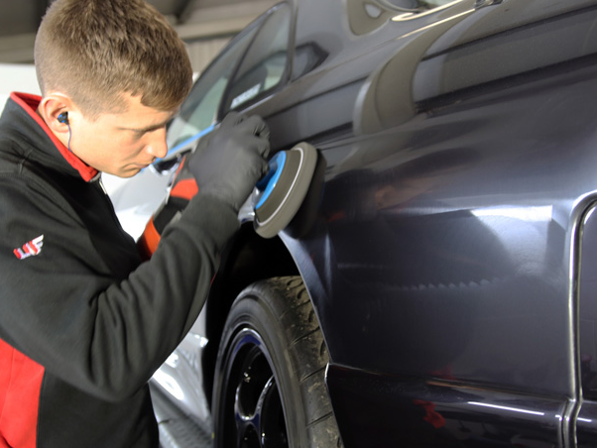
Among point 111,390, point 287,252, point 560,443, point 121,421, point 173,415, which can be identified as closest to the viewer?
point 560,443

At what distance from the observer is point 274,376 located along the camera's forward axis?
4.46 feet

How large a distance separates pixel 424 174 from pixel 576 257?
0.83 feet

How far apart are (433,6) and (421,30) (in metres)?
0.40

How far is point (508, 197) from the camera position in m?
0.85

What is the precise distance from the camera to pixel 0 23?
30.3 feet

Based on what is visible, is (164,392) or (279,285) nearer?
(279,285)

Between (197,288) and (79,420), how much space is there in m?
0.35

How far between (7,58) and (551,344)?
10.6 metres

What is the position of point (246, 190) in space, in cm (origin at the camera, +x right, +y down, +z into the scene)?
(-9, -6, 116)

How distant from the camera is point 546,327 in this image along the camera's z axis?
0.81 metres

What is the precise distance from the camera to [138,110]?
3.66 ft

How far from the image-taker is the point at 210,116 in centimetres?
250

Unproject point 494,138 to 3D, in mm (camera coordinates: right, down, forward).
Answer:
(246, -108, 880)

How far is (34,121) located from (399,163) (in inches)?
24.6

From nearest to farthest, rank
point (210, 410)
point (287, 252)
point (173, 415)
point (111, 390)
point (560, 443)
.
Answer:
point (560, 443), point (111, 390), point (287, 252), point (210, 410), point (173, 415)

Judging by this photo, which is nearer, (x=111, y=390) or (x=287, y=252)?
(x=111, y=390)

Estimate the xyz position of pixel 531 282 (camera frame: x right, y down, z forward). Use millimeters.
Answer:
(274, 70, 825)

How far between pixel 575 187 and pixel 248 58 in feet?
4.82

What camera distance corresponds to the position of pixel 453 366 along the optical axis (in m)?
0.93

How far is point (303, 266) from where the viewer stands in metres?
1.24

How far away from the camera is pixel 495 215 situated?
2.85 ft

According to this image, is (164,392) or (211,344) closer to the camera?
(211,344)
